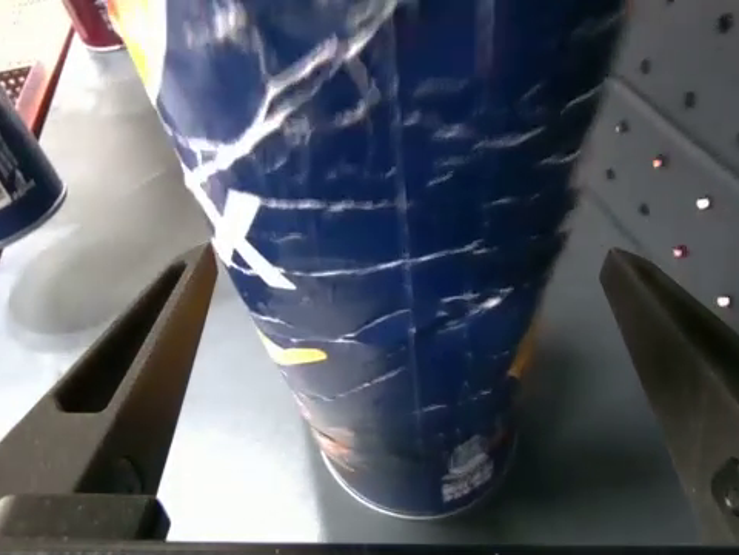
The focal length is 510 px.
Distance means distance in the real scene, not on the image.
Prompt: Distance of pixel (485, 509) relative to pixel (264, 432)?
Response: 84 millimeters

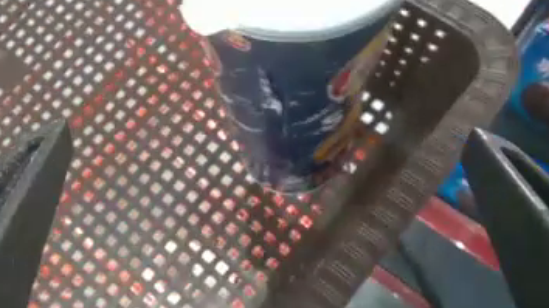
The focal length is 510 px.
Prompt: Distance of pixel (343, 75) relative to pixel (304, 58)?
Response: 25 millimeters

